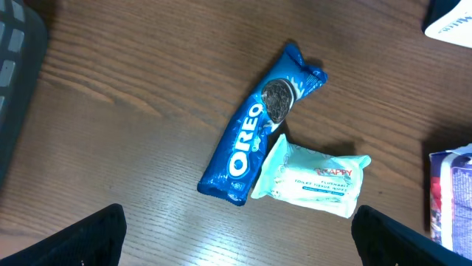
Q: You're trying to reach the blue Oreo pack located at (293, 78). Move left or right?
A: right
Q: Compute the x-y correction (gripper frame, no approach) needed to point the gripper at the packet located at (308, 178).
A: 7.7 cm right; 8.6 cm down
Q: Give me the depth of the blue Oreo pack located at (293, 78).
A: 26.2 cm
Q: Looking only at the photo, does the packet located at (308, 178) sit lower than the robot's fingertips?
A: no
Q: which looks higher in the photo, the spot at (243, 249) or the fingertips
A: the fingertips
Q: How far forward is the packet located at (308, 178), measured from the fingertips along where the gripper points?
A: 14.3 cm
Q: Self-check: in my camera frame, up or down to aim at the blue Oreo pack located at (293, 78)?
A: up
